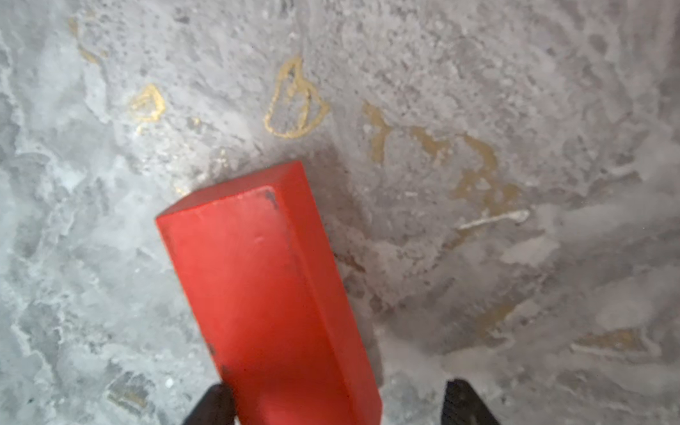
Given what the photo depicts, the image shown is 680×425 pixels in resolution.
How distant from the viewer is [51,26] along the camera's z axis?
9.1 centimetres

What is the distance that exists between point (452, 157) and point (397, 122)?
0.045 ft

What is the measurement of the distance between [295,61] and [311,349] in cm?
5.4

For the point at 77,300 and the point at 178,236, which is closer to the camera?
the point at 178,236

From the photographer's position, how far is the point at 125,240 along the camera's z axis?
0.347 feet

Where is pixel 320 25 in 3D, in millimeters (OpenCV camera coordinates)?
(-4, -36, 86)

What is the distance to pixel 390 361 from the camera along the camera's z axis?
0.355 feet

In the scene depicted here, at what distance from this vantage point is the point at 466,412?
0.295 feet

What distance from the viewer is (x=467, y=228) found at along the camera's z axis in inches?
3.78

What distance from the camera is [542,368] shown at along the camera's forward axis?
0.10 meters

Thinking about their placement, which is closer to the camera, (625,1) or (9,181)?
(625,1)

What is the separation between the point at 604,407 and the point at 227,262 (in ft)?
0.31

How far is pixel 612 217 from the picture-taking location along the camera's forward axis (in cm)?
9.2

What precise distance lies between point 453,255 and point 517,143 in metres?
0.03

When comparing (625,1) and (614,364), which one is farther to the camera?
(614,364)

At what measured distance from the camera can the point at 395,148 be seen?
0.09 metres

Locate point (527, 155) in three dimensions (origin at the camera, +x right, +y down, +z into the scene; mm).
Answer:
(40, -12, 90)

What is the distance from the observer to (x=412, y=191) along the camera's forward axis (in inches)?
3.72

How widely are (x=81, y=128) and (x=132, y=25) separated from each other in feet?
0.08

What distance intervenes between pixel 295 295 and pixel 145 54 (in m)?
0.06

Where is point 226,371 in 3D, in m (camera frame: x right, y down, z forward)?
(-0.023, 0.030, 0.092)
